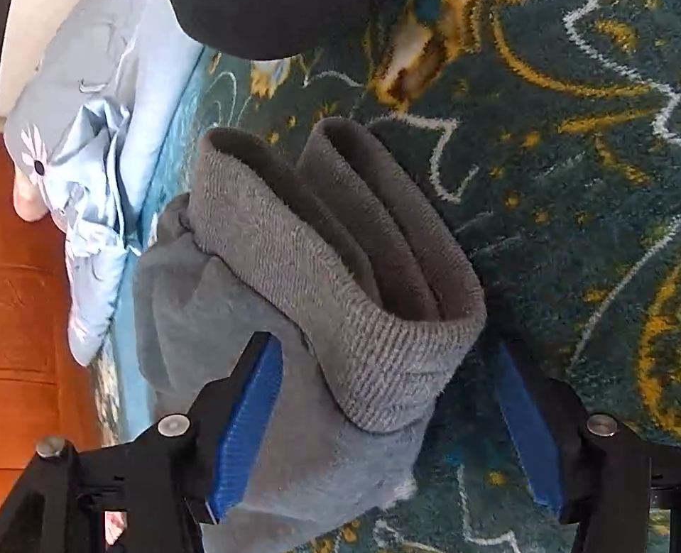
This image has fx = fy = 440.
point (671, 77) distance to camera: 7.6 cm
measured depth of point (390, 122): 16.6 cm
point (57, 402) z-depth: 107.0 cm
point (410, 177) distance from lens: 15.6 cm
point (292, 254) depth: 12.7 cm
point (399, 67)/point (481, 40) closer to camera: point (481, 40)
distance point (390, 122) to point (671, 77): 10.9 cm
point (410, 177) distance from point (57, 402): 133.7 cm
